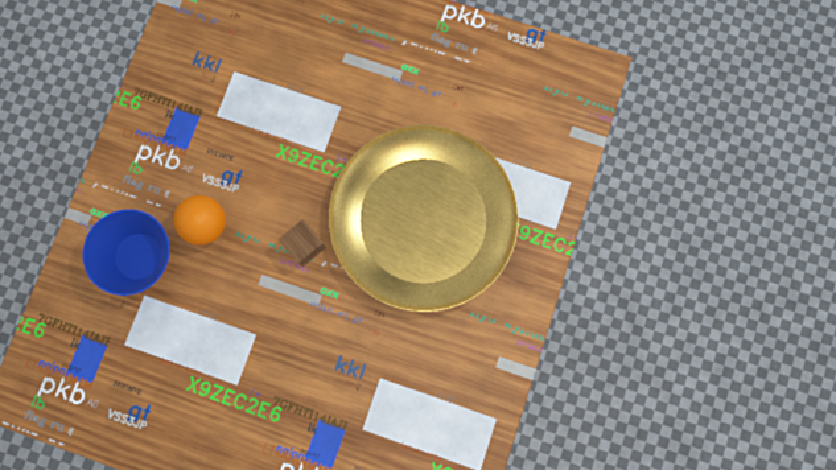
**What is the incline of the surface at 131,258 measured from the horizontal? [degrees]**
0°

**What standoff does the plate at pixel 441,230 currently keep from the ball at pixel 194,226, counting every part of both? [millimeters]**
145 millimetres

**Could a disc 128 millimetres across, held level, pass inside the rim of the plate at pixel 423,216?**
Yes

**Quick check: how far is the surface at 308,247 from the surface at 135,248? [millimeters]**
255 millimetres

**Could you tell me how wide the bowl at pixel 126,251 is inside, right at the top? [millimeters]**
114 millimetres

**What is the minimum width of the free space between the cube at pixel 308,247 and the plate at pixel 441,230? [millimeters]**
11 millimetres

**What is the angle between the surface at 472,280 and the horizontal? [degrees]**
25°

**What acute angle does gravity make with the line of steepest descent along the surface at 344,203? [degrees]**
63°

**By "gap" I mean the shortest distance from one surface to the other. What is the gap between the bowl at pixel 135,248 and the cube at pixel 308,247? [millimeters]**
147 millimetres

